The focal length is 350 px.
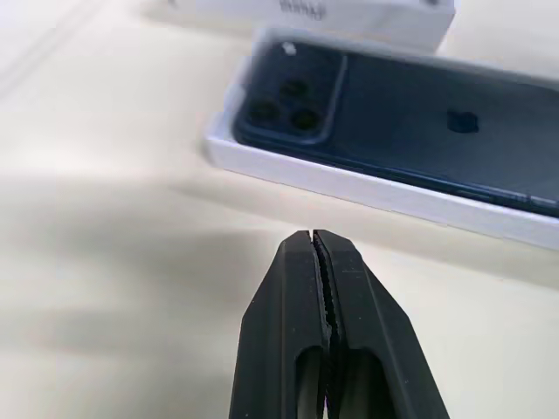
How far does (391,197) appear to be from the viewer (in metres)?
0.140

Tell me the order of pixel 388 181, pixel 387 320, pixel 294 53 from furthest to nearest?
pixel 294 53
pixel 388 181
pixel 387 320

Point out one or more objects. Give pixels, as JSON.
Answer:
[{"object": "phone", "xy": [411, 130]}]

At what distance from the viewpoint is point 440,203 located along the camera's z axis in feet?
0.440

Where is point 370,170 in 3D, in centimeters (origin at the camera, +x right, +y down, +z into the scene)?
(3.6, -1.6, 13.6)

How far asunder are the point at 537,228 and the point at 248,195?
0.116 metres

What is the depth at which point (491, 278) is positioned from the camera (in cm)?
13.3

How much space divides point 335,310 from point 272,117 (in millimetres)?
104

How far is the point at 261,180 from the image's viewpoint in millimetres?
158

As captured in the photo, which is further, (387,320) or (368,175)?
(368,175)

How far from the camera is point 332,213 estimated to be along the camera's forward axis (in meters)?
0.149

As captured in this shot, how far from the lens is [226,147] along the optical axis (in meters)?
0.147

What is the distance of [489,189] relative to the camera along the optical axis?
12.9cm

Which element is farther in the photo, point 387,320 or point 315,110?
point 315,110

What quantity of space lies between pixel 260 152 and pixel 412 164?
0.200 feet

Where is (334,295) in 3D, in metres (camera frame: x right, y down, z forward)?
(0.010, 0.016, 0.066)

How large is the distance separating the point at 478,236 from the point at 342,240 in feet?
0.297

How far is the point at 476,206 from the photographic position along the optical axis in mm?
129
